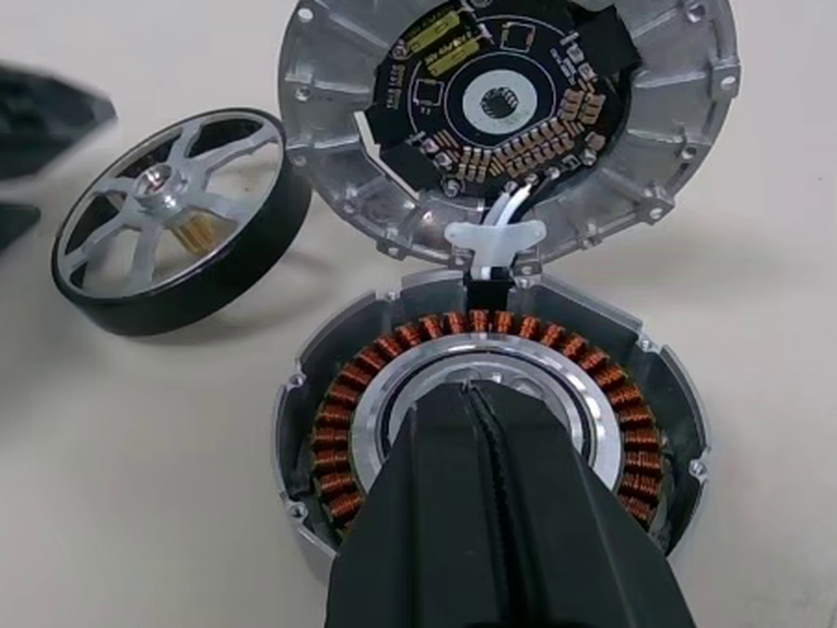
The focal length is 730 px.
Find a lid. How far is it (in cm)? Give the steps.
Pixel: (513, 56)
Endpoints: (280, 74), (739, 74)
Apparent size = 739 - 280 = 459 px
True size: about 8.9 cm
Distance from the camera = focal length * true size / apparent size = 730 * 8.9 / 459 = 14.2 cm
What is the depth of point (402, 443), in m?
0.078
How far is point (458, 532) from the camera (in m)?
0.065
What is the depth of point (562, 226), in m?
0.173
